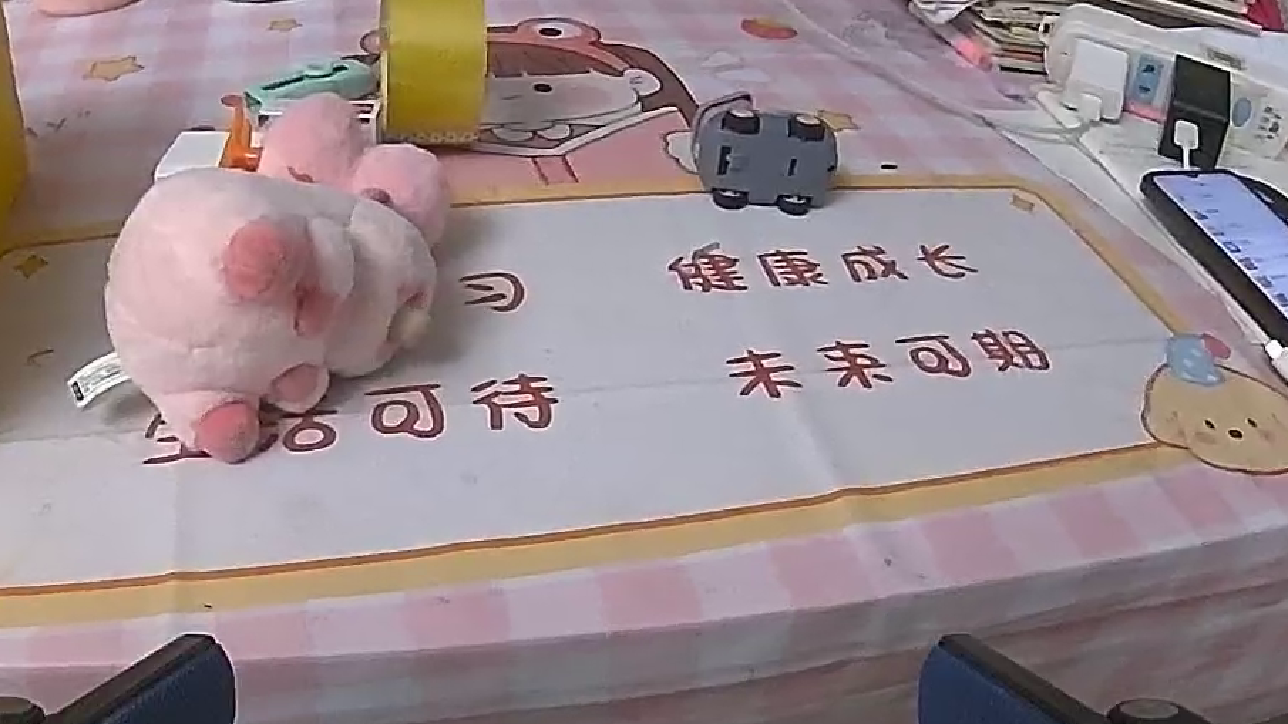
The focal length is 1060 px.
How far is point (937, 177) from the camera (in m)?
0.503
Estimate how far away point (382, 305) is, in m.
0.323
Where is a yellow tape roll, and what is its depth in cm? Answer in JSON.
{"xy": [436, 54], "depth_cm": 42.4}
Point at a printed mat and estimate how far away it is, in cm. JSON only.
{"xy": [752, 417], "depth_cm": 34.9}
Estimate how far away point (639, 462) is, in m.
0.329
